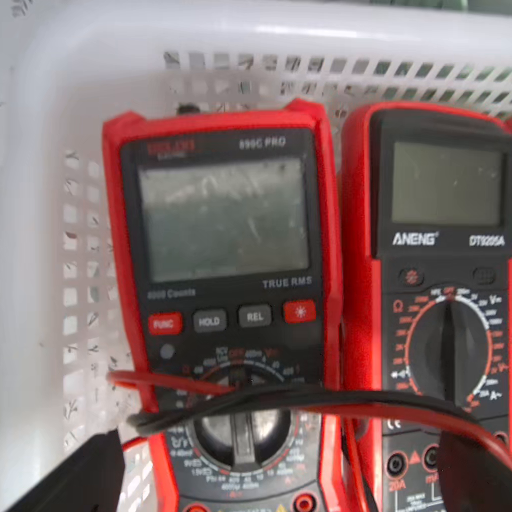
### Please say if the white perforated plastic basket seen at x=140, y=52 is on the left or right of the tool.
Left.

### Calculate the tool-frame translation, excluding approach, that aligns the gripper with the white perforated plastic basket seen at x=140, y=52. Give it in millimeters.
Left 55 mm, then up 96 mm.

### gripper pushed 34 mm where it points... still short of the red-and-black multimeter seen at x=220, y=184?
Yes.

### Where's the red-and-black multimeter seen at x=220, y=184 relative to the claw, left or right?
Left.

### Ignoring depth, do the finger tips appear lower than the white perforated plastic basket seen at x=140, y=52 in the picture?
Yes.

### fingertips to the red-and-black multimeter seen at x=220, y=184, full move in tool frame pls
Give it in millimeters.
Left 19 mm, then up 57 mm, then forward 51 mm.

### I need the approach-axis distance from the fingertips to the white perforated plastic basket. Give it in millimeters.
About 97 mm.

